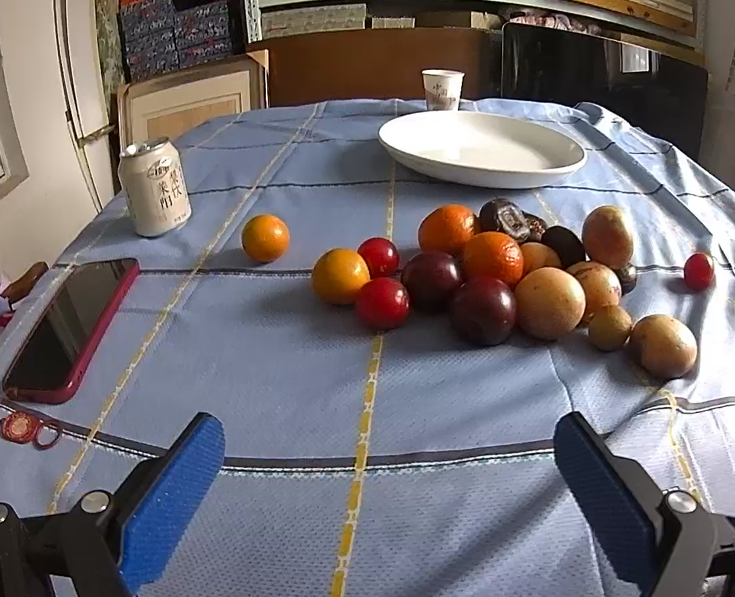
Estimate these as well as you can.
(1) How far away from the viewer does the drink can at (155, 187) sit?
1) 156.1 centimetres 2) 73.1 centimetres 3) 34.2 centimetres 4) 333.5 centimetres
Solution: 3
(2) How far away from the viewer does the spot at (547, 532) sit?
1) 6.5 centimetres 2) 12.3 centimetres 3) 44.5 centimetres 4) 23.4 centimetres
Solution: 2
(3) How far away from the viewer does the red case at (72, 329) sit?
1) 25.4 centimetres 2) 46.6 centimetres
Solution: 1
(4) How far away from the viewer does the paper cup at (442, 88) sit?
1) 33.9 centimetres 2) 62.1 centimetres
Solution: 2
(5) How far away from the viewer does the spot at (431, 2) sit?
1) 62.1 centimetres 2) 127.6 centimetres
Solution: 2
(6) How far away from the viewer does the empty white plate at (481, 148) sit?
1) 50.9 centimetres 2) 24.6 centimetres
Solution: 1
